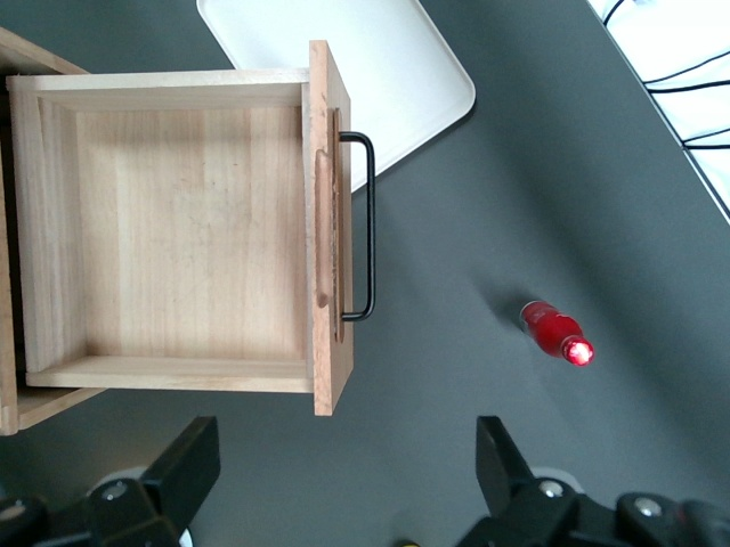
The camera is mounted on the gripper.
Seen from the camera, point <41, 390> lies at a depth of 426 millimeters.
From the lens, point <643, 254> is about 609 millimeters away.
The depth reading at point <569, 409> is 638 millimeters.
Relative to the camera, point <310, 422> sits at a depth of 689 millimeters.
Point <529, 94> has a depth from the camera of 611 millimeters.
